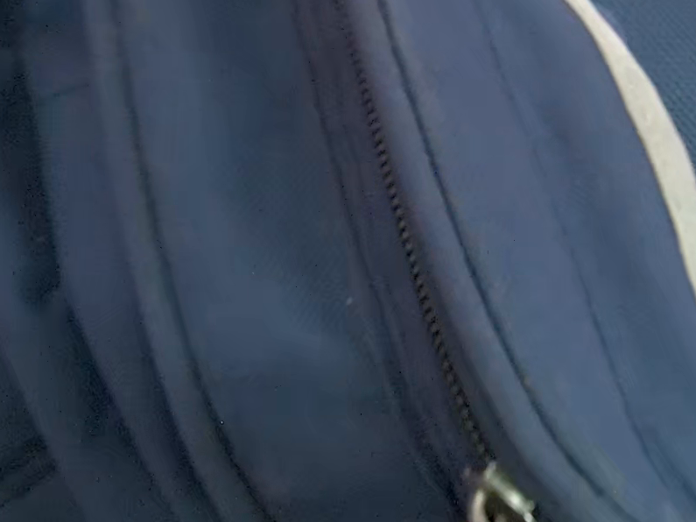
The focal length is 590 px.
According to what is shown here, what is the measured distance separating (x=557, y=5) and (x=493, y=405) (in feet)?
0.240

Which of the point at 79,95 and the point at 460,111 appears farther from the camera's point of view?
the point at 79,95

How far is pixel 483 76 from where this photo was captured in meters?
0.098

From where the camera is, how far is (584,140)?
101mm

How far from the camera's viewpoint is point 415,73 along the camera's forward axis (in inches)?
3.67

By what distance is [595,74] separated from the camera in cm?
10.3

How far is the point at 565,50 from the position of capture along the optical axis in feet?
0.338

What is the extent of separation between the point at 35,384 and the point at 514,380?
0.321 ft

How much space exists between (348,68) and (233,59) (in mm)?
23

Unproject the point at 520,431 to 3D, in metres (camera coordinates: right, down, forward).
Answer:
(0.025, 0.023, 0.083)

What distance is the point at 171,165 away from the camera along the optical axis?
10.8 cm

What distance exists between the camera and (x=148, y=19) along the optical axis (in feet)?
0.372

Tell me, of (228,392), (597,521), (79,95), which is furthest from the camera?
(79,95)

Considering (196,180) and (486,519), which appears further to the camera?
(196,180)

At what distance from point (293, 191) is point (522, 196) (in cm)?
3.9

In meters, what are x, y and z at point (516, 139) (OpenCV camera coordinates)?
(0.030, -0.020, 0.098)

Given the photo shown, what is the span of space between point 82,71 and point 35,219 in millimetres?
32

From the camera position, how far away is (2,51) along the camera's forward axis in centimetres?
14.5

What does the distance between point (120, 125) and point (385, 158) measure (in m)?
0.046

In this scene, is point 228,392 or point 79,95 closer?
point 228,392

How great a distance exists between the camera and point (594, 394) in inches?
3.52

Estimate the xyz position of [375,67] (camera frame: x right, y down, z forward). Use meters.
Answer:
(0.005, -0.029, 0.095)

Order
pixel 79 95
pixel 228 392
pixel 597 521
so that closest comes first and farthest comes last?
pixel 597 521 → pixel 228 392 → pixel 79 95
